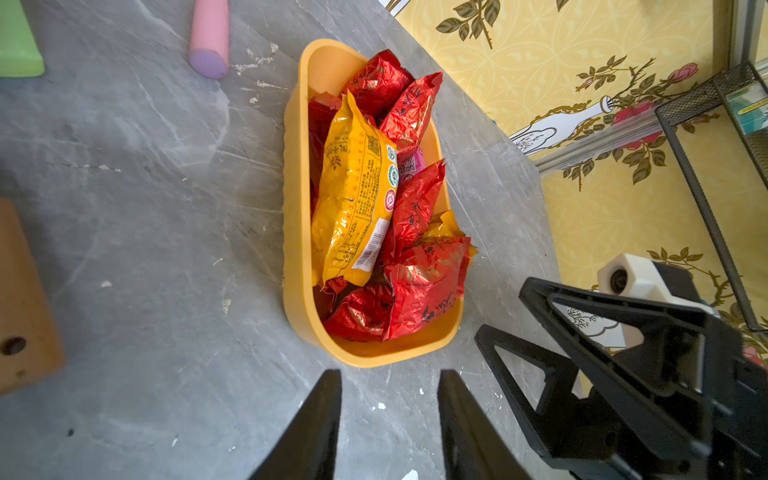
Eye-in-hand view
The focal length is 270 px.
The in-plane displacement between the gripper axis and the red tea bag near 406,121 amounts to 1.9 cm right and 6.4 cm up.
Seen from the camera, the red tea bag near 406,121 lies at a depth of 23.7 cm.
